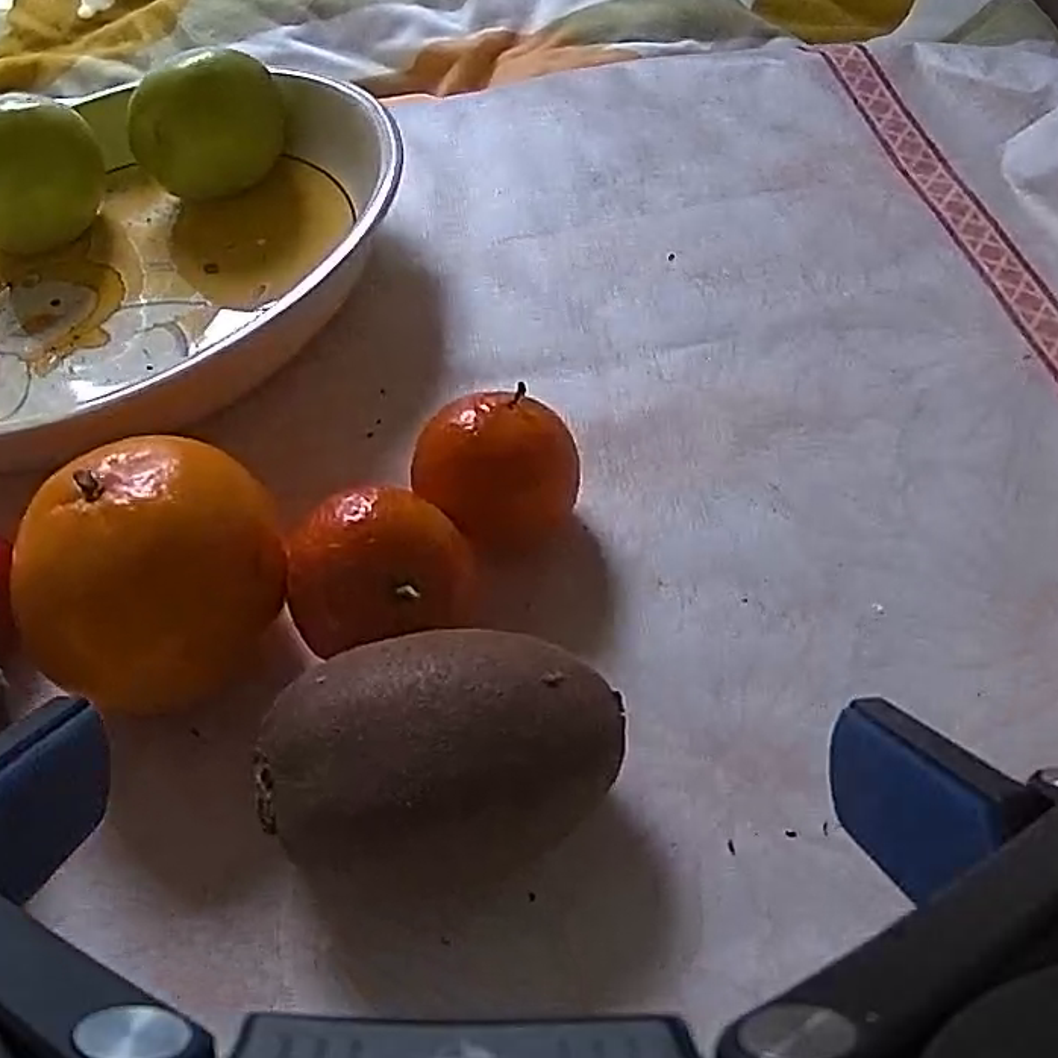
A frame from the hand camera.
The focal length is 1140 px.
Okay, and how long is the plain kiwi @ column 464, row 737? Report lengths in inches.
about 2.6 inches
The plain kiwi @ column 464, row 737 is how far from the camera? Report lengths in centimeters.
about 18.7 centimeters
